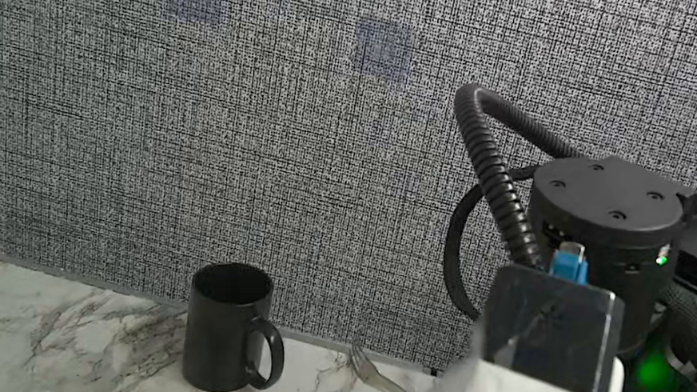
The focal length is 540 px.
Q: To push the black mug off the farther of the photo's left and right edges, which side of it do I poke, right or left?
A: Left.
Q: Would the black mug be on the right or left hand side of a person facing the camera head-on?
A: Right.
